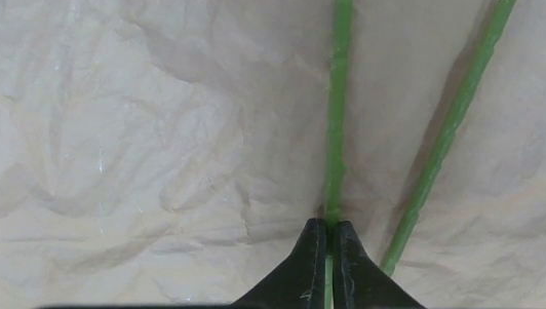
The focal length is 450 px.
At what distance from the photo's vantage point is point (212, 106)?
0.456ft

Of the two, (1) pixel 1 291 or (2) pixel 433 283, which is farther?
(1) pixel 1 291

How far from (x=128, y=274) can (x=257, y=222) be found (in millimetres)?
54

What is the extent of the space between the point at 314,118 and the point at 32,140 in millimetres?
91

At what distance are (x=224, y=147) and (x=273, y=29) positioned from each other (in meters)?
0.039

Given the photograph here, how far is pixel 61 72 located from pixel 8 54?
0.054 feet

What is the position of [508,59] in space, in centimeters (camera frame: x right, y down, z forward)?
(6.7, -2.7, 11.9)

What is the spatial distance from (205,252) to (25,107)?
7.3 cm

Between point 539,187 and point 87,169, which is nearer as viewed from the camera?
point 539,187

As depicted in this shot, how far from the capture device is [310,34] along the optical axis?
5.01 inches

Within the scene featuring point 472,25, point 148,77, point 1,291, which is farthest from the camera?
point 1,291

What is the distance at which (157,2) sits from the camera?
0.430ft

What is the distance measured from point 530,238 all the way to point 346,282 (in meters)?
0.084

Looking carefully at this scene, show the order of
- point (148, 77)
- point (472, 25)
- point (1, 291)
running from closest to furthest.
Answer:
point (472, 25), point (148, 77), point (1, 291)

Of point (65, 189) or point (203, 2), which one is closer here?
point (203, 2)

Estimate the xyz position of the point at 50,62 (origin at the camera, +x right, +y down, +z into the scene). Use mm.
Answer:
(-65, -27, 142)

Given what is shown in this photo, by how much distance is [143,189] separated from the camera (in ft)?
0.502

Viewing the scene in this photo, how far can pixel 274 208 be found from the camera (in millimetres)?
149

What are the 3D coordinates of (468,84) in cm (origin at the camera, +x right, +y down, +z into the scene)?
(5.7, -2.0, 12.3)

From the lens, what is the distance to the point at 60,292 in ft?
0.581

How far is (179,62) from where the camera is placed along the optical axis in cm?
13.6

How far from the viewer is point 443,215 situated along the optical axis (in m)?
0.139

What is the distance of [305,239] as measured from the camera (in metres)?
0.118
